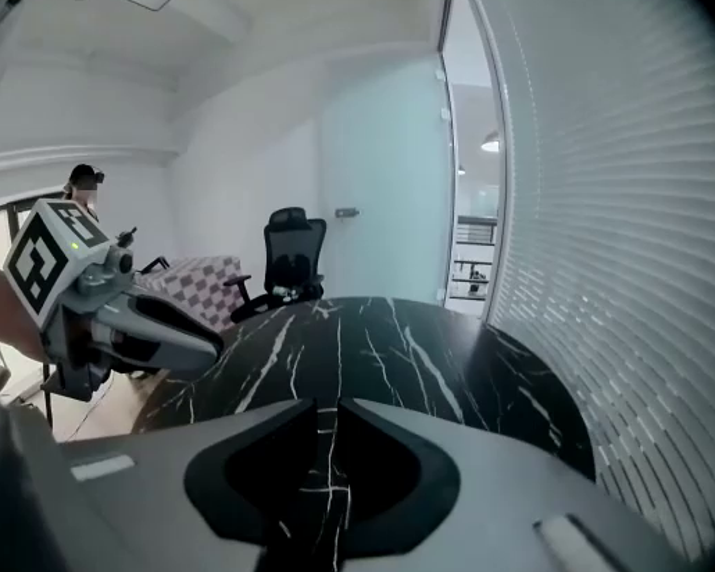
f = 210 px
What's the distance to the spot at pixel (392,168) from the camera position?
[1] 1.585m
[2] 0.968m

[1]

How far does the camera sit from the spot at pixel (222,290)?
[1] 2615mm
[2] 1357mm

[2]

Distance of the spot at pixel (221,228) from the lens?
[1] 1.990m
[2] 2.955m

[1]

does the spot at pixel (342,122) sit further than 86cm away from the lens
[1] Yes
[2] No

[1]

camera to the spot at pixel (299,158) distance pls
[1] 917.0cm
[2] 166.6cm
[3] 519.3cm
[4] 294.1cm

[2]

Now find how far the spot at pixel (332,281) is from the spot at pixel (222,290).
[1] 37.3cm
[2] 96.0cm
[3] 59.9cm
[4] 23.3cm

[2]

